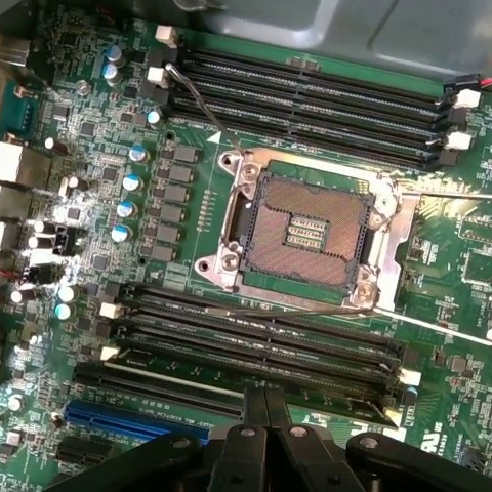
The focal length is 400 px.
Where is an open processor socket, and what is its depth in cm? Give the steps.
Location: (301, 231)
Opposite edges: (226, 215), (395, 252)
Apparent span = √((395 - 226)² + (252 - 215)²) = 173 px
Actual span ≈ 8.5 cm
Distance from the camera = focal length · actual span / apparent span = 400 · 8.5 / 173 = 19.7 cm
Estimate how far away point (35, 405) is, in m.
0.213
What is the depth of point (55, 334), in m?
0.213
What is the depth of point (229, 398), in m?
0.208
